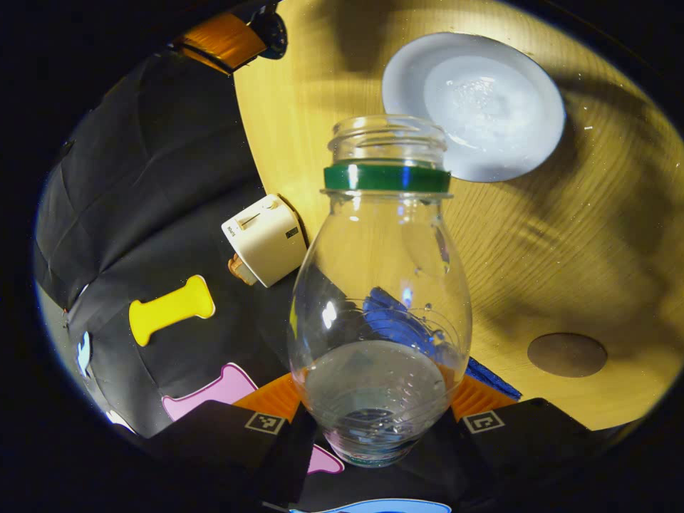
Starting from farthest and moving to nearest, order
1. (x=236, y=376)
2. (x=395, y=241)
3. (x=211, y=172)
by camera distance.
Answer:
1. (x=211, y=172)
2. (x=236, y=376)
3. (x=395, y=241)

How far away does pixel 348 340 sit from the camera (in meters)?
0.066

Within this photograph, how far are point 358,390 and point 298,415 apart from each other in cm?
3.3

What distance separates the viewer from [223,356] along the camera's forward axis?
0.482 metres

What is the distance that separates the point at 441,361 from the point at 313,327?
45 millimetres

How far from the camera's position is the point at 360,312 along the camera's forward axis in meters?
0.065

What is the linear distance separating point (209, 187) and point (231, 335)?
47.8 cm

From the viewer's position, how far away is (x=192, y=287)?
1.671 ft

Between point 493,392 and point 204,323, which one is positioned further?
point 204,323

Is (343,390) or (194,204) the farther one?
(194,204)

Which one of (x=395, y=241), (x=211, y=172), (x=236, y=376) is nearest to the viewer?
(x=395, y=241)

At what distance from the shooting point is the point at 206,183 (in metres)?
0.566

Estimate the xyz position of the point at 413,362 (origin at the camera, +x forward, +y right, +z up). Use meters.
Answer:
(0.063, 0.022, -0.039)

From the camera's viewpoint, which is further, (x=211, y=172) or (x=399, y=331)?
(x=211, y=172)

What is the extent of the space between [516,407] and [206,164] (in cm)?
82.2

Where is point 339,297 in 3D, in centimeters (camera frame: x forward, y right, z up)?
(6.8, -0.1, -1.4)

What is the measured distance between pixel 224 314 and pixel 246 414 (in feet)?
1.789

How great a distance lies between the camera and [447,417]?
0.061 meters

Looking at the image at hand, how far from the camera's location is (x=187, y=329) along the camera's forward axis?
1.562 feet

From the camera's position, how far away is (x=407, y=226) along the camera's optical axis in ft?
0.206

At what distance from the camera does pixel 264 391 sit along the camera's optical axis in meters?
0.088

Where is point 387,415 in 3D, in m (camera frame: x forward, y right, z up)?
(0.061, 0.014, -0.064)

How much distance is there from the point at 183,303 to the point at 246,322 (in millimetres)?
191
